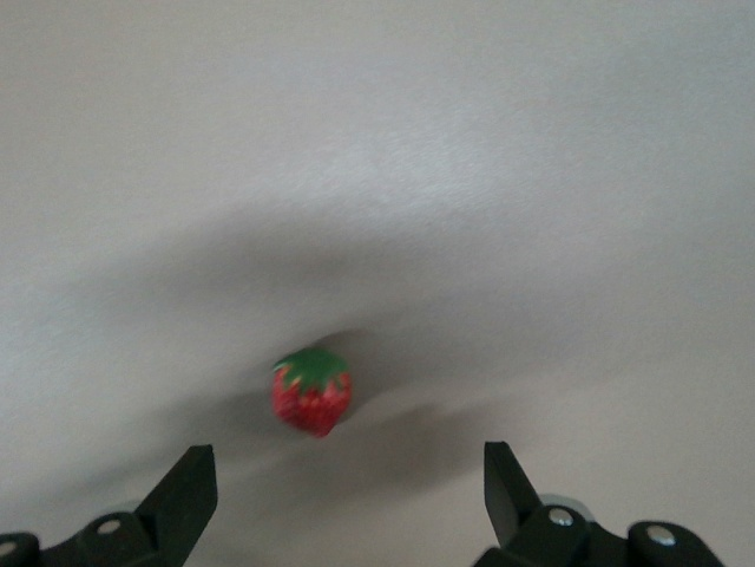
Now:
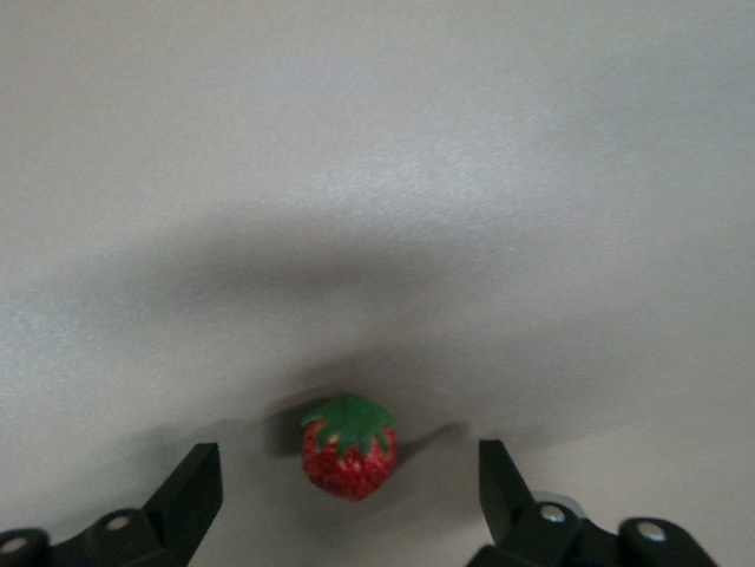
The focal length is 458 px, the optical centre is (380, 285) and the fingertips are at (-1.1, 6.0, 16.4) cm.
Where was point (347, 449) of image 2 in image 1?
[307, 389]
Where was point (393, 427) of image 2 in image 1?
[348, 371]
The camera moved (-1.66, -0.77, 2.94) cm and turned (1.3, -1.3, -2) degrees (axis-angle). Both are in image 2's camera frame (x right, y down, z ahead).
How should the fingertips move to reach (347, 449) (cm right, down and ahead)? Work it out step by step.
In image 1: (307, 389)
Lens distortion: small
Without the rotation = (307, 389) rotated by (-1.3, 1.3, 2) degrees = (313, 397)
Shift in y = 397 - 449 = -52 px
Pixels from centre = 397 - 285 = 112 px
Depth = (focal length * move down - pixels from centre * move ahead) / shift = (458 * (-0.77) - 112 * 2.94) / (-52) = (-352.66 - 329.28) / (-52) = -681.94 / (-52) = 13.1 cm
Right of the camera = (x - centre x) * depth / focal length = (347 - 380) * 13.1 / 458 = -0.9 cm
Down from the camera = (y - centre y) * depth / focal length = (449 - 285) * 13.1 / 458 = 4.7 cm
From the fingertips = (right, down, depth) - fingertips = (-0.9, 4.7, 13.1) - (-1.1, 6.0, 16.4) = (0.2, -1.3, -3.3) cm
Between the fingers? maybe
